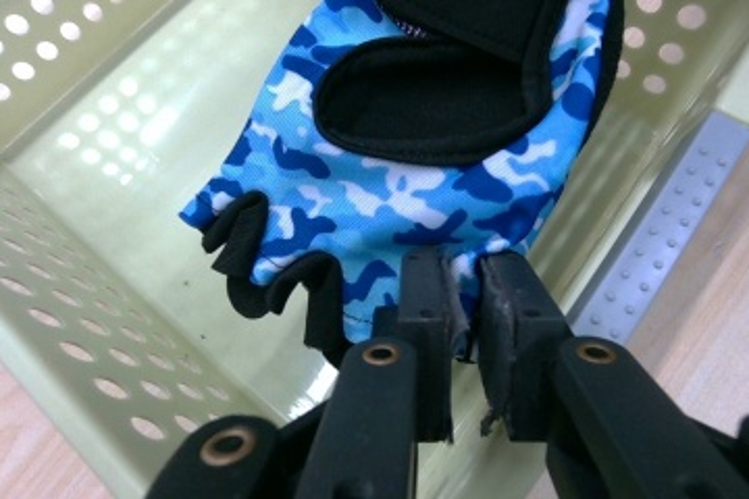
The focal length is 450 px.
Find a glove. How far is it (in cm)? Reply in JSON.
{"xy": [421, 156], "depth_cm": 8.8}
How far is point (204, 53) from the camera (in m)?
0.241
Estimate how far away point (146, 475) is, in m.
0.092
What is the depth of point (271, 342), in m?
0.180
